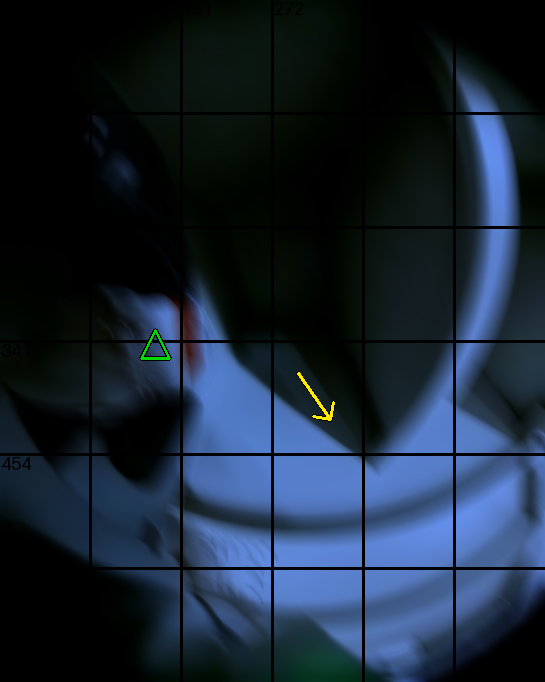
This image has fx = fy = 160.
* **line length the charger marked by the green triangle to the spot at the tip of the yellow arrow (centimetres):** 18.5
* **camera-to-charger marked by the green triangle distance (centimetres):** 7.1
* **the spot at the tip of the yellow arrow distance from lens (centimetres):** 17.2
